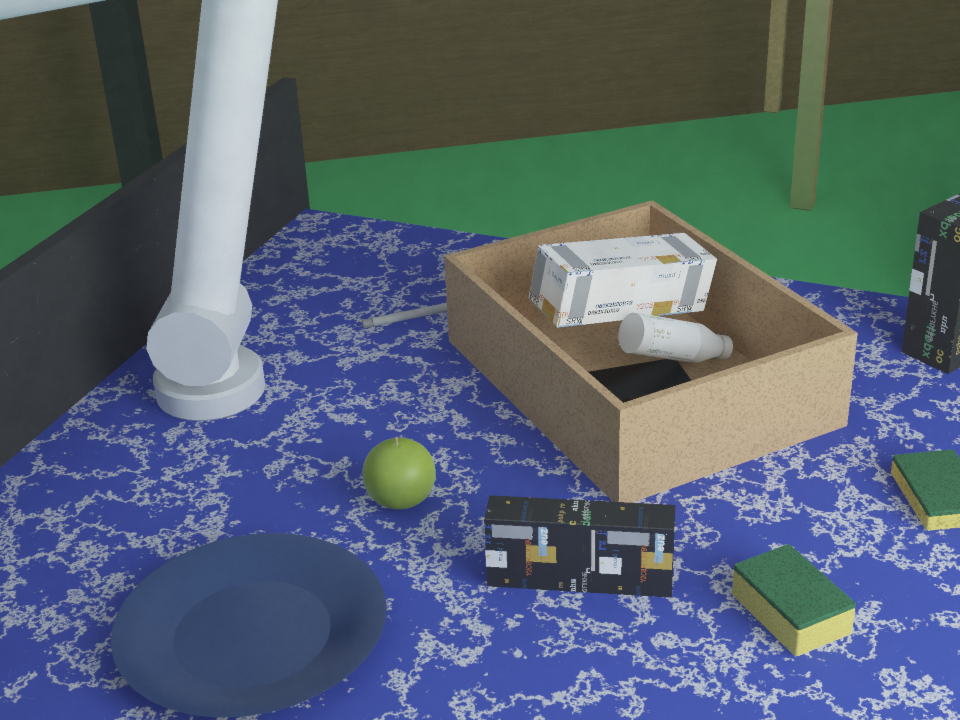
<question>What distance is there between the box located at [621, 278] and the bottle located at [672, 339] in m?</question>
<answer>0.09 m</answer>
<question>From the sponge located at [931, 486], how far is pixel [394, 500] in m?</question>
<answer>0.55 m</answer>
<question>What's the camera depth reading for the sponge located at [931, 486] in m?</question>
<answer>1.45 m</answer>
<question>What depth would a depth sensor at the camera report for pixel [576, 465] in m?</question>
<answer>1.55 m</answer>
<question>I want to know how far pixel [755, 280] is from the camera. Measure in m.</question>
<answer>1.66 m</answer>
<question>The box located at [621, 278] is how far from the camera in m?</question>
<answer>1.63 m</answer>
